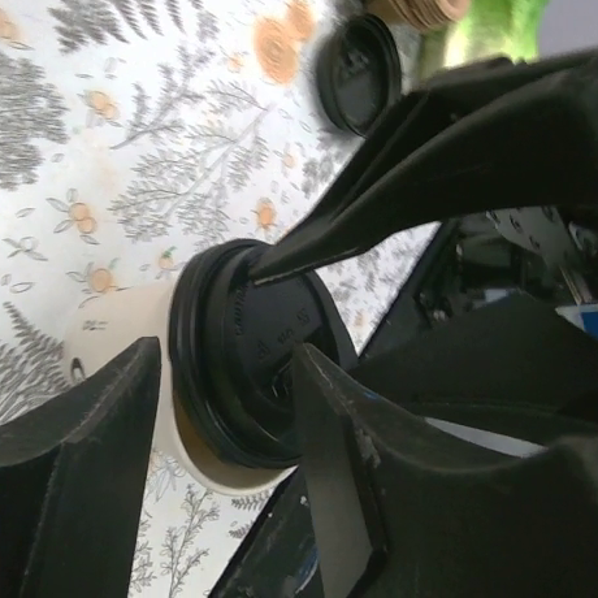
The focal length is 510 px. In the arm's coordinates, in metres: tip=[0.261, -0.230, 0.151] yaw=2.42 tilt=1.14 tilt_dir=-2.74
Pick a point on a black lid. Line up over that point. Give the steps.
Black lid: at (358, 65)
Spot straight below the gripper: (190, 350)
Offset right in the image ≈ 0.238 m
Offset up in the image ≈ 0.217 m
Image right, in the arm's axes = (cos(yaw), sin(yaw)) = (cos(2.42), sin(2.42)) = (-0.751, 0.661)
Image up, in the arm's axes = (-sin(yaw), cos(yaw)) = (-0.661, -0.751)
Move = offset right × image right + offset up × image up = 0.238 × (-0.751, 0.661) + 0.217 × (-0.661, -0.751) = (-0.322, -0.006) m
Goal = tip + move = (0.261, -0.230) + (-0.322, -0.006) = (-0.061, -0.236) m
Length of the move = √((-0.322)² + (-0.006)²) = 0.322 m
Already lined up (within 0.02 m)? 0.322 ≥ 0.02, so no
